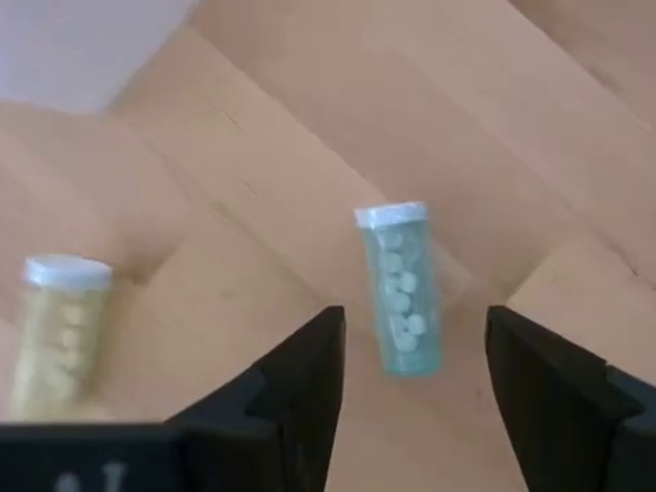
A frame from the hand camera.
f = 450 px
- Moving the yellowish-green bottle at column 64, row 333 which way, right or left, would make it more off-centre in the picture?
- left
- If a pointer landed on the yellowish-green bottle at column 64, row 333 when it was meant for the pale teal bottle at column 398, row 283, which direction would correct it, right or left?
- right
